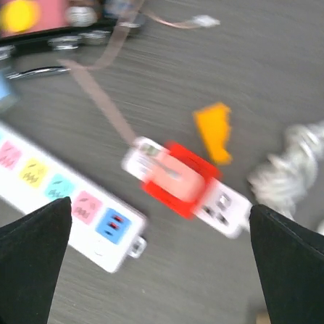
Q1. Say whether the red cube adapter at x=178, y=177 is left of the gripper.
A1. No

